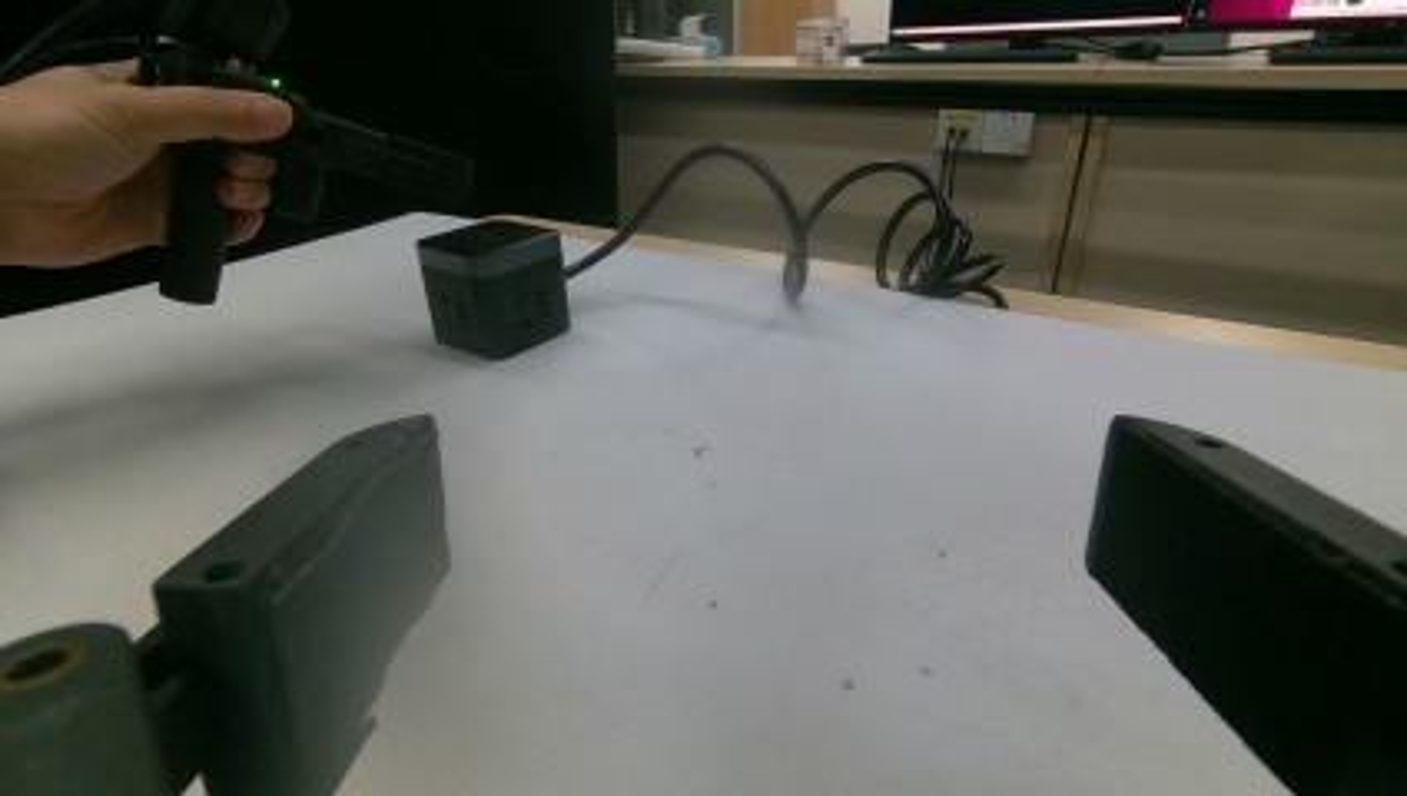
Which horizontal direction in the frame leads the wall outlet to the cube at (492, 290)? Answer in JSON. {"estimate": "left"}
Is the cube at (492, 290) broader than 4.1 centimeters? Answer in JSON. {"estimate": true}
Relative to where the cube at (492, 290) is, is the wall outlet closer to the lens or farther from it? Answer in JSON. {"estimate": "farther"}
